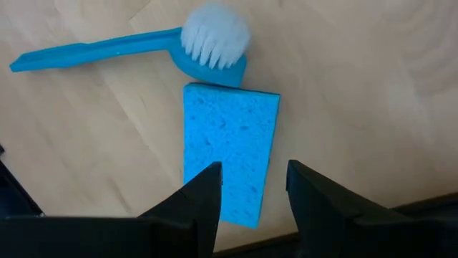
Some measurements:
(1) Suppose the blue brush at [129, 46] gets bumped rightward in the photo. Does that move it toward the centre?
Solution: Yes
(2) Suppose a check flags an error unless the blue brush at [129, 46] sits left of the gripper from the camera's view. Would the check pass?
Solution: Yes
